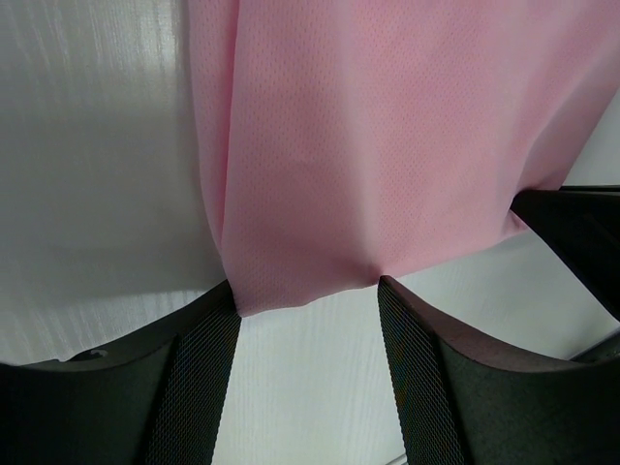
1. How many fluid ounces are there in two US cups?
Two US cups hold 16 US fluid ounces.
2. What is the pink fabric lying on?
The pink fabric is lying on a pale, whitish surface.
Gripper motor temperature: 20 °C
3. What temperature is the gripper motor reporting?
The gripper motor is reporting 20 °C.
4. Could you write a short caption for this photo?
Dark gripper fingers reach toward a piece of pink fabric on a pale surface.
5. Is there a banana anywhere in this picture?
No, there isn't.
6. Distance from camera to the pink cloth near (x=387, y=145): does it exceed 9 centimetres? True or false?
True
